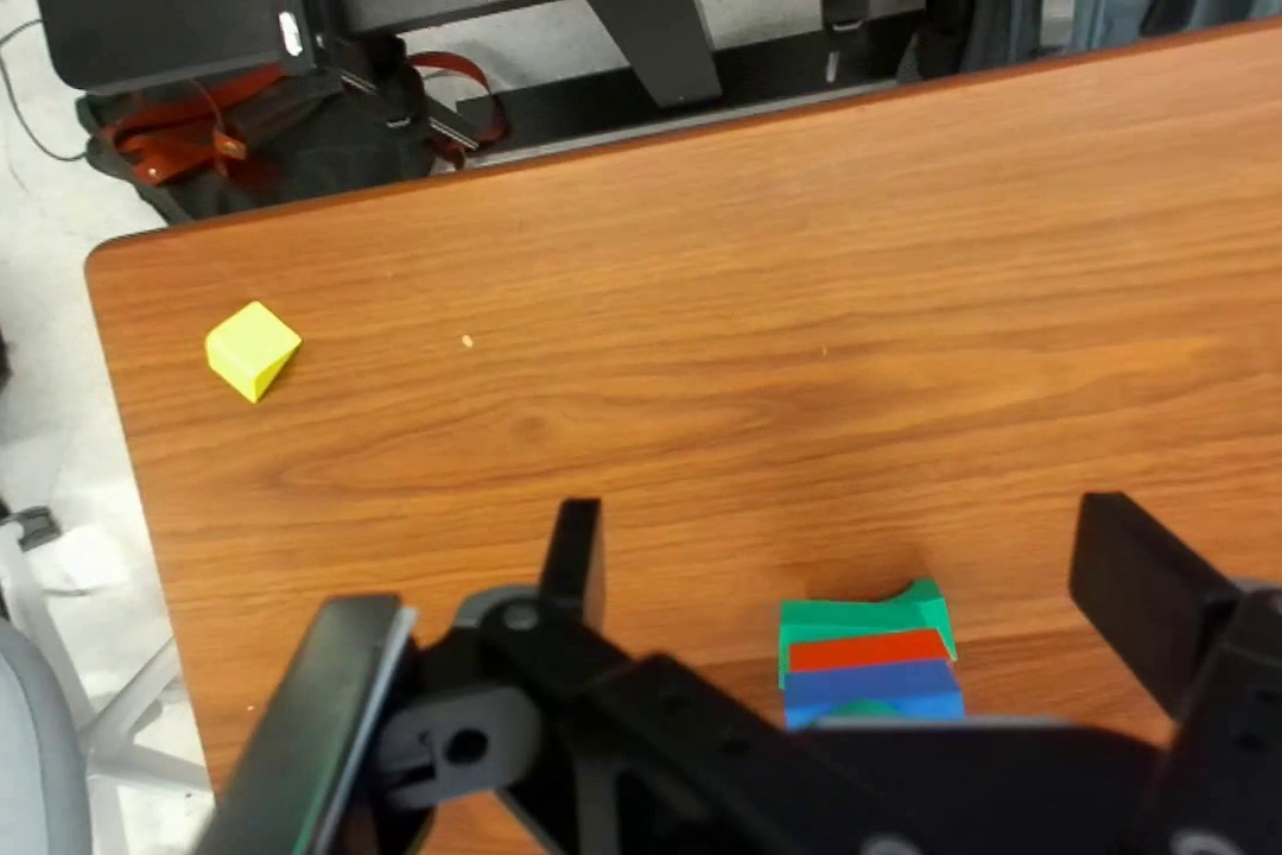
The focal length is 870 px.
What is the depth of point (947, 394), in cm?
39.2
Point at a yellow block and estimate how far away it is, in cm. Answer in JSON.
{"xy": [251, 342], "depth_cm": 40.8}
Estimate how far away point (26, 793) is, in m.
0.815
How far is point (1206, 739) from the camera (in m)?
0.083
